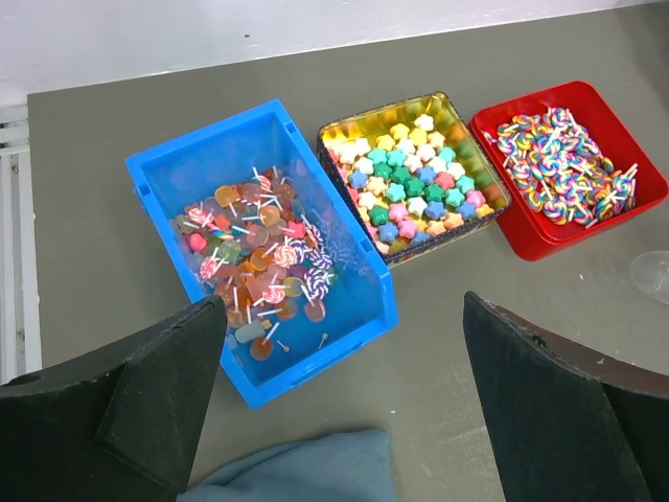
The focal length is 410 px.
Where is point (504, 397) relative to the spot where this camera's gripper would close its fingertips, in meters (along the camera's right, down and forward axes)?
(0.043, 0.020, -0.040)

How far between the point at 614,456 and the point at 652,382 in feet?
0.05

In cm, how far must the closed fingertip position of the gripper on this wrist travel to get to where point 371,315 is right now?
25.9

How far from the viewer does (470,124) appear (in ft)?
1.59

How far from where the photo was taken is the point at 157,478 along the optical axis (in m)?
0.10

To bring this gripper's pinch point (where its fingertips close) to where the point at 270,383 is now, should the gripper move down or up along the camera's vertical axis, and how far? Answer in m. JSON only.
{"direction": "down", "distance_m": 0.094}

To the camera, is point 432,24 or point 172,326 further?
point 432,24

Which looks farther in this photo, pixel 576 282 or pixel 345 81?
pixel 345 81

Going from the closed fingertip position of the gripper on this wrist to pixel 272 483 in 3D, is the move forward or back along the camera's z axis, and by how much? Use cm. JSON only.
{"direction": "forward", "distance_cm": 19.6}

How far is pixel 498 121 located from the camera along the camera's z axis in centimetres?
53.0

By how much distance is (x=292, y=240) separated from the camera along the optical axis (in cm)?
43.4

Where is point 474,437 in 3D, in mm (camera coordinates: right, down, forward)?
(134, 186, 406)

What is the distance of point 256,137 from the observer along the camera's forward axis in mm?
406

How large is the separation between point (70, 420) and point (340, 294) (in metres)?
0.37

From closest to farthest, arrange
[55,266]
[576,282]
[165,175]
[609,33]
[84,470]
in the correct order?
[84,470] < [165,175] < [55,266] < [576,282] < [609,33]

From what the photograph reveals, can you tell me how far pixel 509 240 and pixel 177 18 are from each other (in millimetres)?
469

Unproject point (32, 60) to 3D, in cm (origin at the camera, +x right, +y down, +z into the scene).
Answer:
(-35.4, -22.1, 46.6)

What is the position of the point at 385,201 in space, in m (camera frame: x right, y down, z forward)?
(0.053, -0.059, 0.481)

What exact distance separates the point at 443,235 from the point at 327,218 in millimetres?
127

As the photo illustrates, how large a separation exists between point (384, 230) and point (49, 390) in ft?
1.34

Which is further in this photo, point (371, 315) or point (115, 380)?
point (371, 315)

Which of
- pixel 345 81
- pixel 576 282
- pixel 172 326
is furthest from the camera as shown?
pixel 345 81

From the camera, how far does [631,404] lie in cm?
6.0

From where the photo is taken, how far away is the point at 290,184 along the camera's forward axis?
450 millimetres

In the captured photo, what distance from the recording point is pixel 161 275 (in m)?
0.43

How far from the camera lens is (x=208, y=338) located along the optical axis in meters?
0.13

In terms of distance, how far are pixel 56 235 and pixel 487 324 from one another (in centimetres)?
47.6
